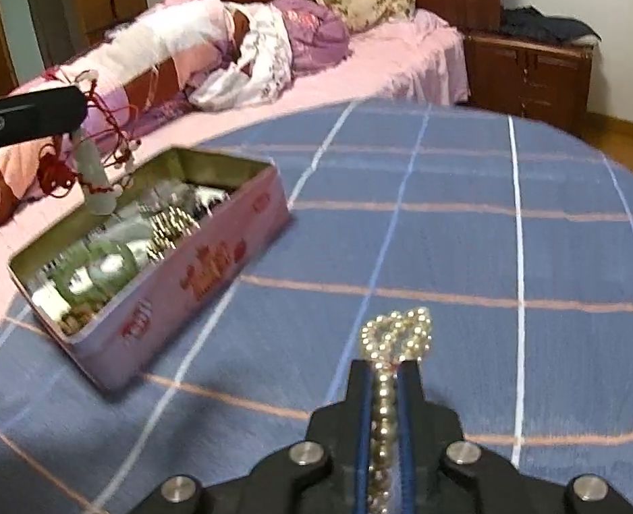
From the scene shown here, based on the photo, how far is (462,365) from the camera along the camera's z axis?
19.6cm

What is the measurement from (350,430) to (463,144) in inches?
13.48

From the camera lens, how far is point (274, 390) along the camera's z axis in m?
0.21

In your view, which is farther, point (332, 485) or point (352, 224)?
point (352, 224)

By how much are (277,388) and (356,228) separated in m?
0.14

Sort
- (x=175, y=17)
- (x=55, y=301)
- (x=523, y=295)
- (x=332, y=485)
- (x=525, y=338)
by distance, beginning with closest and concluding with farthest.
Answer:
(x=332, y=485) < (x=525, y=338) < (x=523, y=295) < (x=55, y=301) < (x=175, y=17)

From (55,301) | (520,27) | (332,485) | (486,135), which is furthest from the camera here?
(520,27)

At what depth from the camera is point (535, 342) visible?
19.5 centimetres

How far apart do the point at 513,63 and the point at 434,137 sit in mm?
1359

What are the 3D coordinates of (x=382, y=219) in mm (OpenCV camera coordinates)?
(48, -28, 303)

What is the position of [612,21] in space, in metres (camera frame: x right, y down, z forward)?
(1.275, -1.095, 1.279)

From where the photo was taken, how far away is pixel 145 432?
0.20 meters

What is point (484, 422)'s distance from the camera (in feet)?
0.55

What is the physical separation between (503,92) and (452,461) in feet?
5.70

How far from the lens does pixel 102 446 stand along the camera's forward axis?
0.19 meters

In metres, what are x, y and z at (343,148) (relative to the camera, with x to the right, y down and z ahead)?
(0.024, -0.105, 0.393)

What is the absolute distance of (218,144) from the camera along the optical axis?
454mm

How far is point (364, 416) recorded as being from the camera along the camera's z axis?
0.09m

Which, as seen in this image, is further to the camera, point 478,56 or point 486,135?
point 478,56

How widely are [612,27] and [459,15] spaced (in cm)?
73.3

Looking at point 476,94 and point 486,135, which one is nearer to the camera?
point 486,135

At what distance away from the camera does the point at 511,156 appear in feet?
1.10

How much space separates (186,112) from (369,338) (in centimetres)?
112.0
